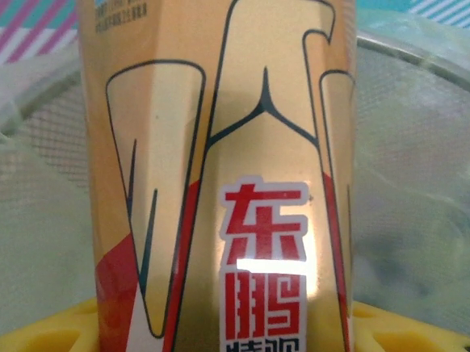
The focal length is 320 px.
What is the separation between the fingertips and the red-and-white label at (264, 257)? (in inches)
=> 1.8 in.
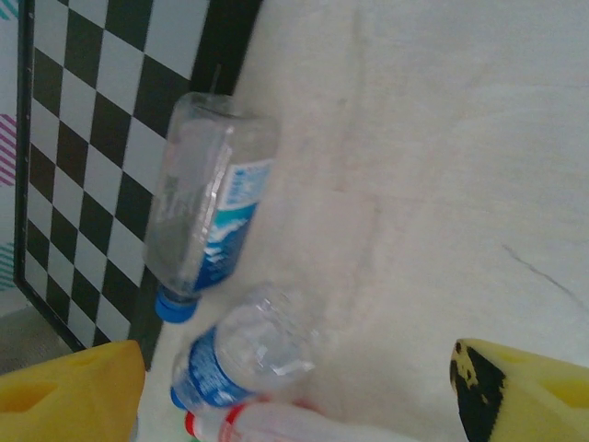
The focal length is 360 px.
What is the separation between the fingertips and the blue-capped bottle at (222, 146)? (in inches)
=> 4.8 in.
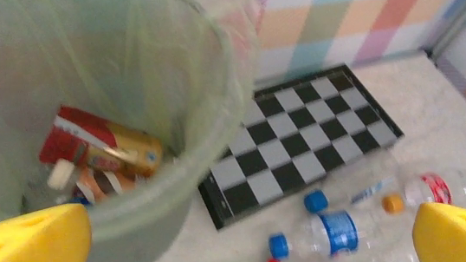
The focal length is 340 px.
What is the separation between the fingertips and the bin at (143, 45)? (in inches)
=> 12.9 in.
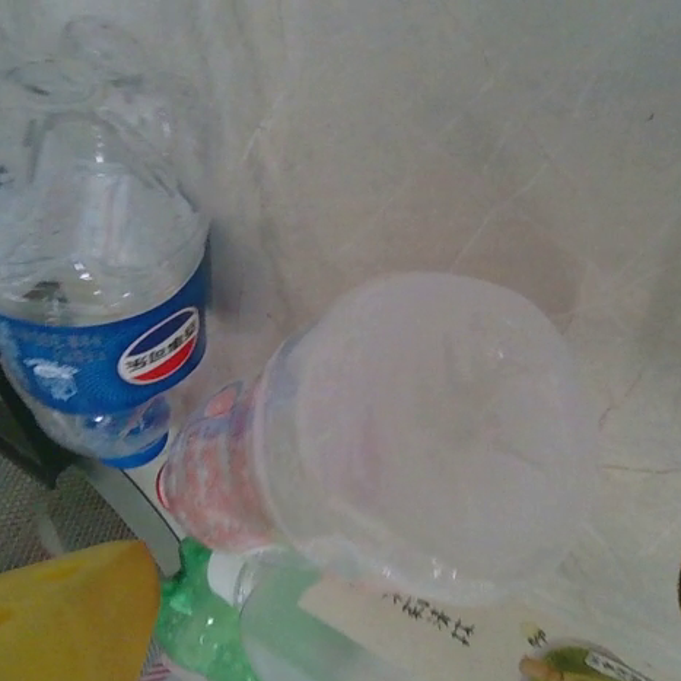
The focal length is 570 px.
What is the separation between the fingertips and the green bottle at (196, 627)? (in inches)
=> 7.2 in.
